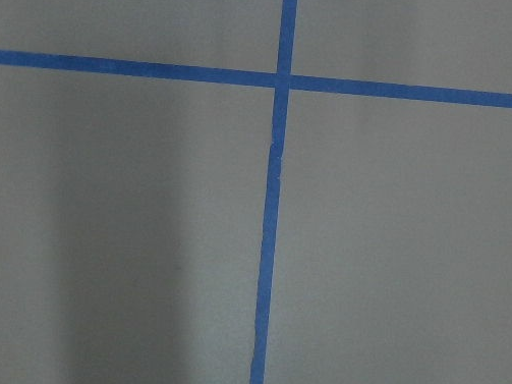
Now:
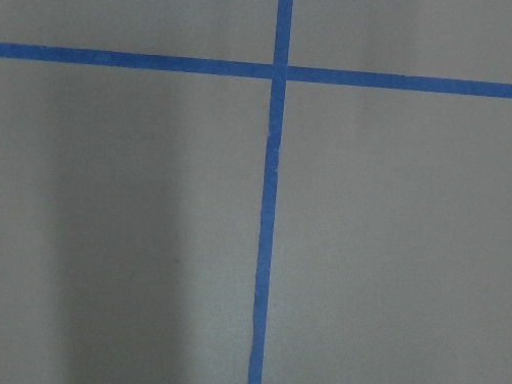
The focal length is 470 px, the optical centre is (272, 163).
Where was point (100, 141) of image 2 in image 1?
[104, 148]
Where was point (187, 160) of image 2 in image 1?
[191, 167]
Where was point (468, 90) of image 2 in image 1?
[469, 99]
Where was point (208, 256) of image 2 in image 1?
[210, 262]
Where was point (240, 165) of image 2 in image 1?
[243, 173]
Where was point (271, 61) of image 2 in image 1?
[274, 70]
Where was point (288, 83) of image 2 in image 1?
[291, 91]
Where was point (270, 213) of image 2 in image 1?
[272, 220]
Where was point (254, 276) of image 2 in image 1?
[257, 283]
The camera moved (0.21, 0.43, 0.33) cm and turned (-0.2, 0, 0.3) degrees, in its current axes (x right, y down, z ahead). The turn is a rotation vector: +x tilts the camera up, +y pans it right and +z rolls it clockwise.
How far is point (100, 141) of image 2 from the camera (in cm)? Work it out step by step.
Same point in image 1: (104, 148)
Lens distortion: small
Without the rotation = (104, 148) rotated by (0.2, 0, -0.3) degrees = (104, 147)
Parallax in y = 147 − 141 = 6 px, too small to triangulate
Estimated depth ≈ 32.6 cm
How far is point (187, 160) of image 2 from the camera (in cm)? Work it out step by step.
Same point in image 1: (191, 167)
Lens distortion: small
Without the rotation = (191, 167) rotated by (0.2, 0, -0.3) degrees = (191, 166)
Parallax in y = 166 − 160 = 6 px, too small to triangulate
Estimated depth ≈ 33.0 cm
